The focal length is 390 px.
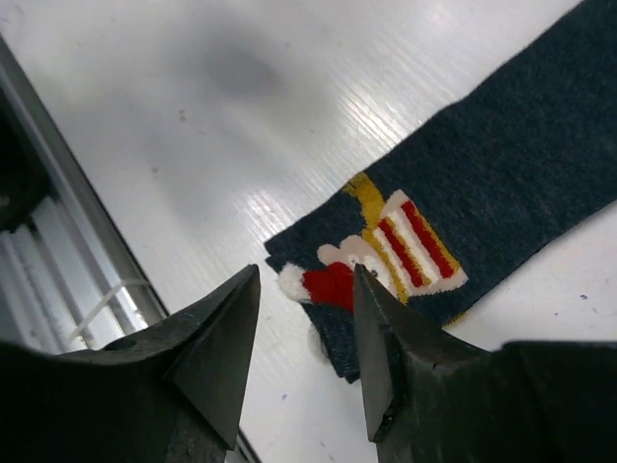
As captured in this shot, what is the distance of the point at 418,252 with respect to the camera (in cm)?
18.2

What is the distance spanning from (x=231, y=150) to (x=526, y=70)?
0.17 meters

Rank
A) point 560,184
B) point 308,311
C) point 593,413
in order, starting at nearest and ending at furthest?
1. point 593,413
2. point 560,184
3. point 308,311

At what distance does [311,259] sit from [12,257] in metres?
0.24

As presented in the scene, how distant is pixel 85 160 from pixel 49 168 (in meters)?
0.03

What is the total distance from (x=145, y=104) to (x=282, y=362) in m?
0.20

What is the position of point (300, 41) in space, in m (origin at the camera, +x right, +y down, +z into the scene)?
(-0.005, -0.115, 0.234)

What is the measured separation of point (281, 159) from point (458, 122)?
0.10 m

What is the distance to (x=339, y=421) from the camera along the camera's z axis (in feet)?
0.63

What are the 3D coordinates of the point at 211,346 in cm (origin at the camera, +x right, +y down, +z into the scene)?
(-2.2, 2.6, 8.8)

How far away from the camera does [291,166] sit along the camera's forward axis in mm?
223

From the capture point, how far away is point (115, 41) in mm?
297

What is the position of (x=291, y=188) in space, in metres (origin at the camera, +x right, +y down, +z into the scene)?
(-0.009, -0.025, 0.221)

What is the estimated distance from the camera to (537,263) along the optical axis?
17.0 centimetres

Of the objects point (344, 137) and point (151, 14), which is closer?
point (344, 137)

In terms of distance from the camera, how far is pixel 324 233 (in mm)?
201

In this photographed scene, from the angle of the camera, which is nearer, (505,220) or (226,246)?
(505,220)

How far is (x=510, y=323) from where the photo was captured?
0.17 metres

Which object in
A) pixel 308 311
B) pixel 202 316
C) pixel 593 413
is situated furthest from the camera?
pixel 308 311

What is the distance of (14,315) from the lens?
0.28 meters

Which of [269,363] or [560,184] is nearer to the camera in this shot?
[560,184]

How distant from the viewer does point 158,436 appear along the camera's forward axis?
66mm

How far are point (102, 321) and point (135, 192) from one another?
87 mm
